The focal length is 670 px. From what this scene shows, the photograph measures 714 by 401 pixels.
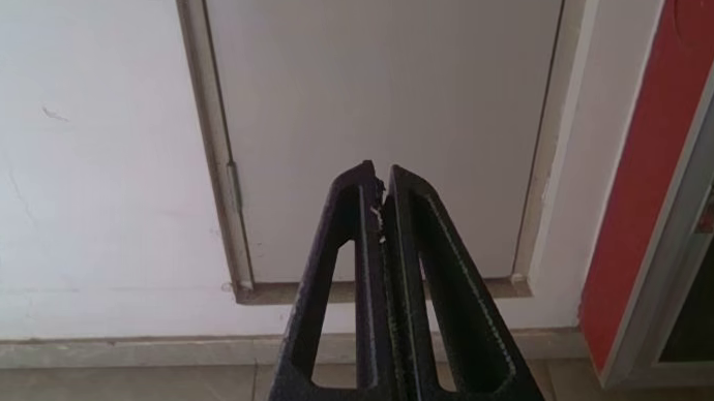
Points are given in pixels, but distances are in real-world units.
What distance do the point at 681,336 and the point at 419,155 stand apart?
1.664 ft

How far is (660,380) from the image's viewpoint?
116.0cm

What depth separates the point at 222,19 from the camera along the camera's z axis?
0.962 meters

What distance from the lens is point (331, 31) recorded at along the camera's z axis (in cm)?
98.0

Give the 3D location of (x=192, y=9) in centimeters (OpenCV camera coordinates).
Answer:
(-23.5, -27.2, 95.1)

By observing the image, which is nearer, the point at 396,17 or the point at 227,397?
the point at 396,17

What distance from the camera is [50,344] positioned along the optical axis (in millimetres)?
1339

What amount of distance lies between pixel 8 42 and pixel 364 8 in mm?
511

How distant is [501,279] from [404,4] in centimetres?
59.2

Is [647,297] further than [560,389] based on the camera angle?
No

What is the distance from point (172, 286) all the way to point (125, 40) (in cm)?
50.1

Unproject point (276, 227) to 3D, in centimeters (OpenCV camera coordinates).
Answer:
(-14.7, 4.8, 121.1)

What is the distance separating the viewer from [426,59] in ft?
3.327

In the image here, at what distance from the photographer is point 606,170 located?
110.2 centimetres

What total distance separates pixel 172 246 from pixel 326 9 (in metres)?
0.512

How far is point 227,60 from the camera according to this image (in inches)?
39.42

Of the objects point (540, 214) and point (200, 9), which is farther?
point (540, 214)

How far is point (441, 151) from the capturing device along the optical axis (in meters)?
1.117

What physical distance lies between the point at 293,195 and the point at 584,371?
0.684 metres

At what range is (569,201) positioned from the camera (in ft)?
3.754

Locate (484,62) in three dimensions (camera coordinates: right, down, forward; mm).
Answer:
(188, -206, 1020)
